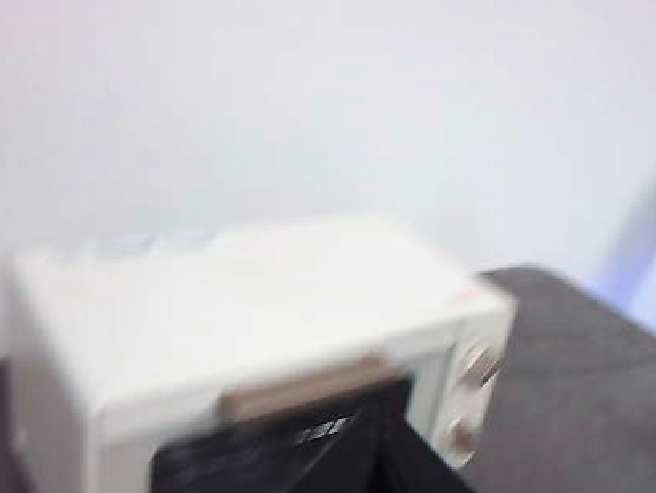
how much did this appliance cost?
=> Can't tell from the photo.
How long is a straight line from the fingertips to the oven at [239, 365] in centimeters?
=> 36.7 cm from the fingertips.
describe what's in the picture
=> A blurry view of a white toaster-oven-like appliance with a brownish handle and two knobs, sitting on a dark grey surface against a pale wall, with dark gripper parts at the bottom edge.
